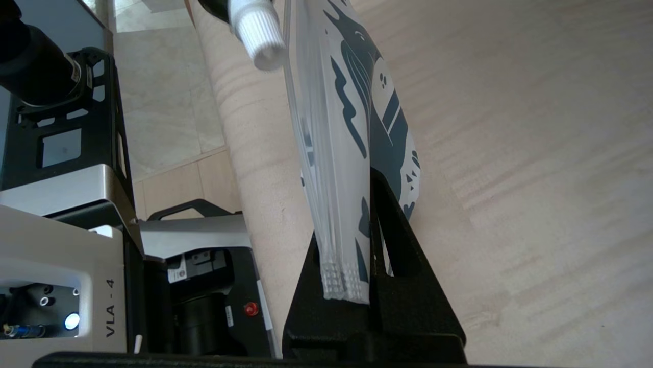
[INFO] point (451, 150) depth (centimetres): 20.7
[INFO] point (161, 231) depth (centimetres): 74.5
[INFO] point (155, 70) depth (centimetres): 139.4
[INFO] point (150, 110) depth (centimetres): 131.1
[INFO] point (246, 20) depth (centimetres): 8.0
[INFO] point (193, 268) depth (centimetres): 78.0
